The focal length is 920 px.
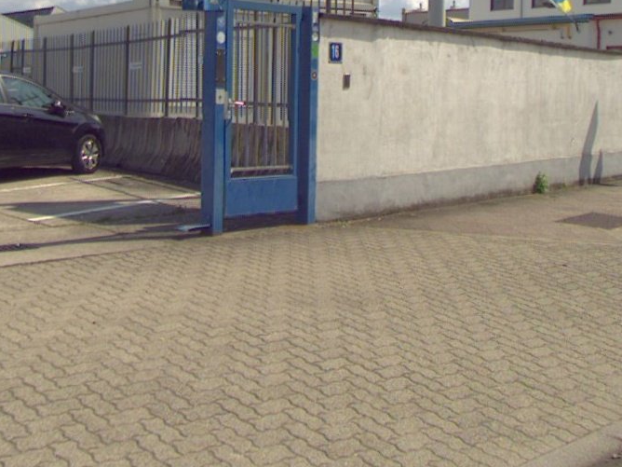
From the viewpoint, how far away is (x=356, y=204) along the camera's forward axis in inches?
375

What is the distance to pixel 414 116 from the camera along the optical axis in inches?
404

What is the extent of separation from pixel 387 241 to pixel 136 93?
8.21 meters

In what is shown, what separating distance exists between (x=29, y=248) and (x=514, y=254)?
4.11 metres

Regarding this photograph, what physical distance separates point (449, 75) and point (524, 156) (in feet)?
7.82

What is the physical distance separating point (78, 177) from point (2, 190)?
1.57m

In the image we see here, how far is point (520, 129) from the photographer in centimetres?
1254

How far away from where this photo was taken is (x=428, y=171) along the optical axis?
10.5m

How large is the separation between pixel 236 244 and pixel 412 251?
150 centimetres

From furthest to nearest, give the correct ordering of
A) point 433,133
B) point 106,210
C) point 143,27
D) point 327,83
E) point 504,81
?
point 143,27
point 504,81
point 433,133
point 106,210
point 327,83

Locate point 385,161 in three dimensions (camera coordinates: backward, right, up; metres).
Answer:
(-9.84, 0.77, 0.73)

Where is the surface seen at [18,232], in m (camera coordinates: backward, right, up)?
(-8.15, -2.63, -0.01)

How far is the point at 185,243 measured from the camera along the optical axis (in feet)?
25.4

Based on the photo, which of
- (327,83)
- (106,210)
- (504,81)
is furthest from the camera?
(504,81)

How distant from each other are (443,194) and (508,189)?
5.86ft

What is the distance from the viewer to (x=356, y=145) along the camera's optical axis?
31.0 ft

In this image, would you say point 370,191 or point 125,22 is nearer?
point 370,191

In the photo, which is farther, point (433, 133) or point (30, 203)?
point (433, 133)

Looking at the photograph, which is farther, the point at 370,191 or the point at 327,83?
the point at 370,191

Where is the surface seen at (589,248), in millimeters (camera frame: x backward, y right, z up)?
(-8804, 2496, -101)

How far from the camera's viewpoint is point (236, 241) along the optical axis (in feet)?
26.0

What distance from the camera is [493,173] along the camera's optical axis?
1193 cm

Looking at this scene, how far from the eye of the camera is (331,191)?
30.4 ft
